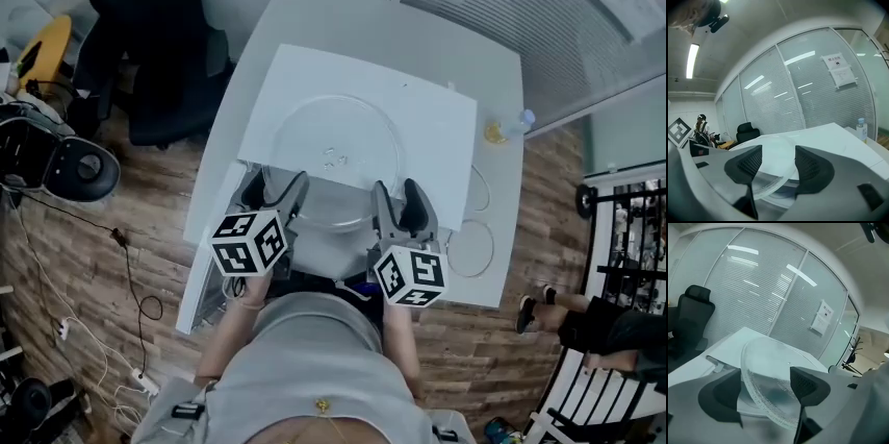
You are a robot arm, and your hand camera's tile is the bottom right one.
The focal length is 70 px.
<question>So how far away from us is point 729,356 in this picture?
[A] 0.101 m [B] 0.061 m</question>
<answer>[A] 0.101 m</answer>
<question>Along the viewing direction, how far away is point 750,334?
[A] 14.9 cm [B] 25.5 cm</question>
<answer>[B] 25.5 cm</answer>
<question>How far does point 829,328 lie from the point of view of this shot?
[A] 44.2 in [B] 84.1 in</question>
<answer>[A] 44.2 in</answer>
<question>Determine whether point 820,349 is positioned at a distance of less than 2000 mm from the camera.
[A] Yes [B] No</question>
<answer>[A] Yes</answer>
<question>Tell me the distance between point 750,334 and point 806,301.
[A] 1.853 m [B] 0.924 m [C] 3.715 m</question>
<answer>[B] 0.924 m</answer>
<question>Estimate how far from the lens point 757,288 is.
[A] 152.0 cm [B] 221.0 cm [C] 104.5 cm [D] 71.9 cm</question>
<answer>[D] 71.9 cm</answer>
